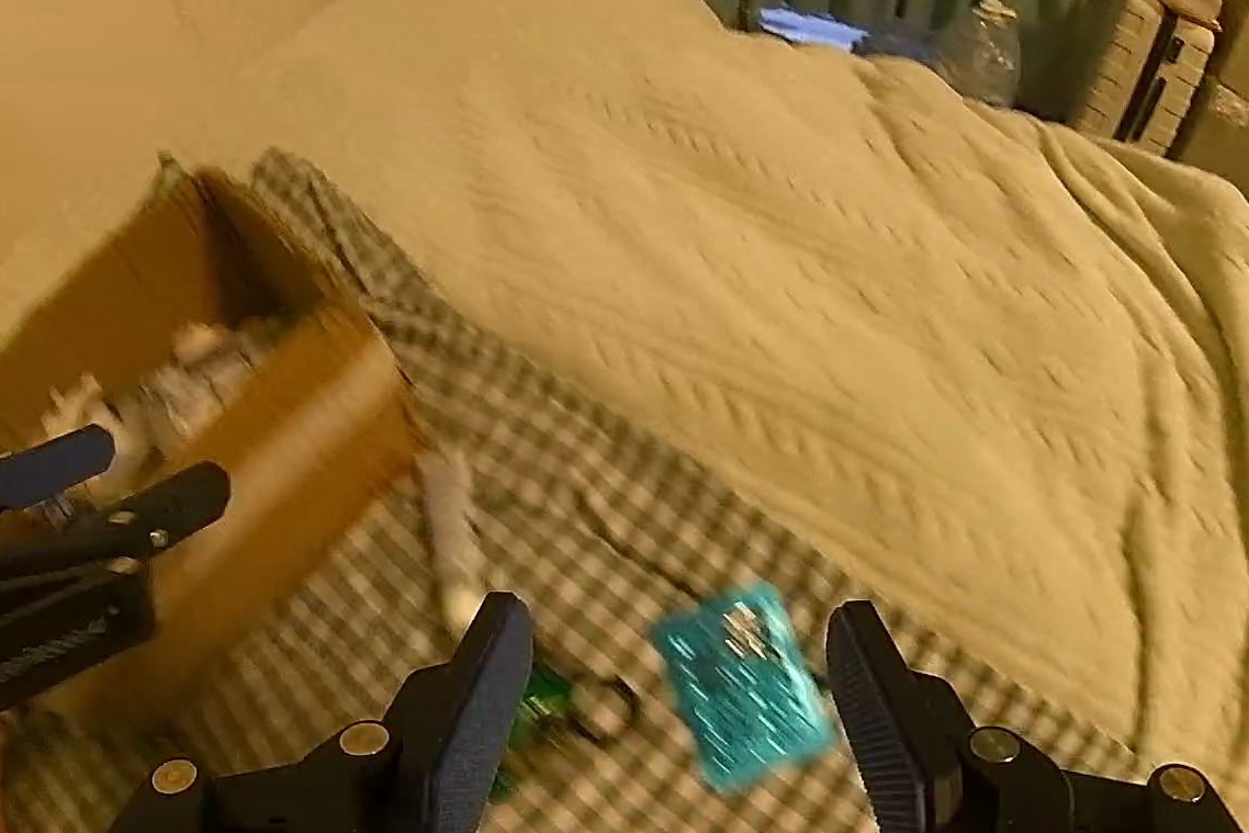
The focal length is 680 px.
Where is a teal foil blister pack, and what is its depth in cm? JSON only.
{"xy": [739, 677], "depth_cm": 32.5}
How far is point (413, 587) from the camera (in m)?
0.352
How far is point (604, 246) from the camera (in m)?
0.452
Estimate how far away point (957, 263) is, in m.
0.468
